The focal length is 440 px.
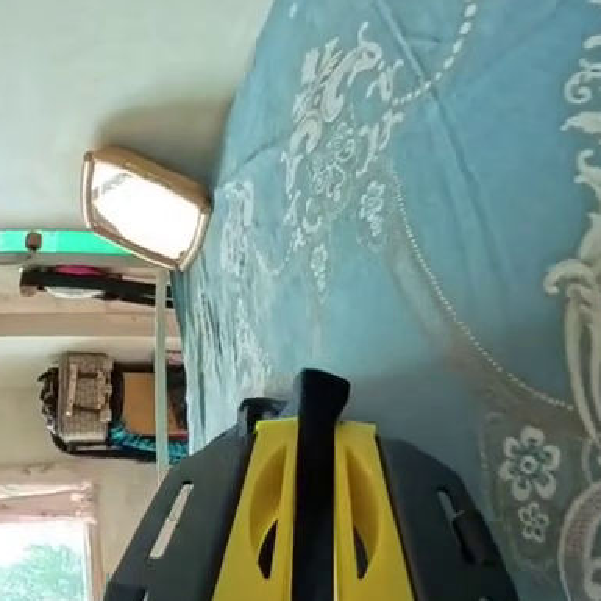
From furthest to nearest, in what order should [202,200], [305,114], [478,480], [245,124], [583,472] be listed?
[202,200], [245,124], [305,114], [478,480], [583,472]

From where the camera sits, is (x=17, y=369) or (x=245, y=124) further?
(x=17, y=369)

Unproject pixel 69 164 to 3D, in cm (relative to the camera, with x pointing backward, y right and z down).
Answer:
(-130.1, -71.7, -46.7)

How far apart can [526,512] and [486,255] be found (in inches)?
6.91

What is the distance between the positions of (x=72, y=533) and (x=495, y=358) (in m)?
4.277

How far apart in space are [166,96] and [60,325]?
6.630 ft

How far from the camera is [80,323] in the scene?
2.680m

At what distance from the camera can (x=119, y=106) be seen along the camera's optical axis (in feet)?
3.721

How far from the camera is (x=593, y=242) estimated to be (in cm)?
21.7

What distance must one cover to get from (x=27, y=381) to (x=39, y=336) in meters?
1.177

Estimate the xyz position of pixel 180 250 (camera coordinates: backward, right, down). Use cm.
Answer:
(-157.3, -42.6, -19.0)

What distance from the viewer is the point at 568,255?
232mm

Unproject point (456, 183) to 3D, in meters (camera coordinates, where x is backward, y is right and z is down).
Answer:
(-0.339, 0.120, -0.097)

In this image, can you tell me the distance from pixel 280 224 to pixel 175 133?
71.3 centimetres

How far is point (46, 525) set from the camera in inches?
127.77

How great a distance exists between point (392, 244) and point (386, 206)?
44mm

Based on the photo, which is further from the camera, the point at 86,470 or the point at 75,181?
the point at 86,470

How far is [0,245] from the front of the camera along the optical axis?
1610mm

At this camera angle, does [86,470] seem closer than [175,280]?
No

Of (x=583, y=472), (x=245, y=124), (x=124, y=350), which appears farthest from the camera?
(x=124, y=350)

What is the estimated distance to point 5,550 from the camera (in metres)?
3.053

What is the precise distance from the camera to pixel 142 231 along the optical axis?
1558 mm

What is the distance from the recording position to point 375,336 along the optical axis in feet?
1.402
